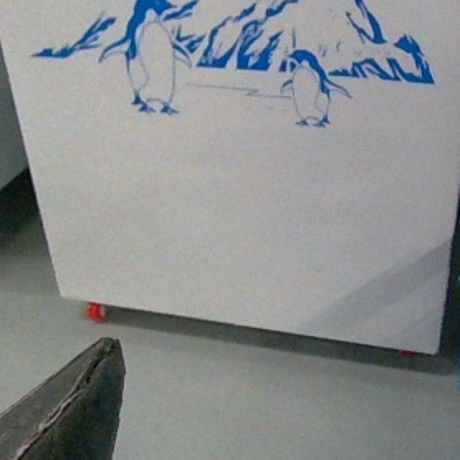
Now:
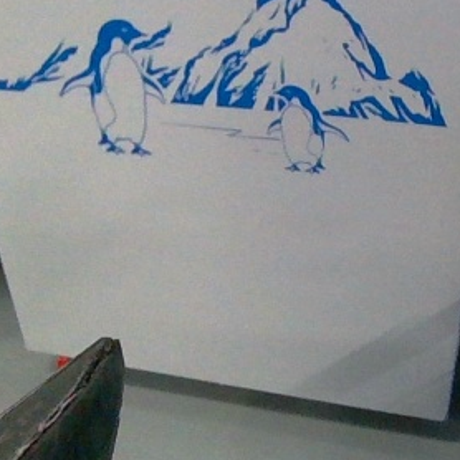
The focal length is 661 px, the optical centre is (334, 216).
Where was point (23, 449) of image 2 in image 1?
on the gripper
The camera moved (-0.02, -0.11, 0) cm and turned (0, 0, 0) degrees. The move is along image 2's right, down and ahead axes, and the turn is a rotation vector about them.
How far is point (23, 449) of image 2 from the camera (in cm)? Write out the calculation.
In image 1: it moves with the camera, so can't triangulate
Estimated depth: about 7.5 cm
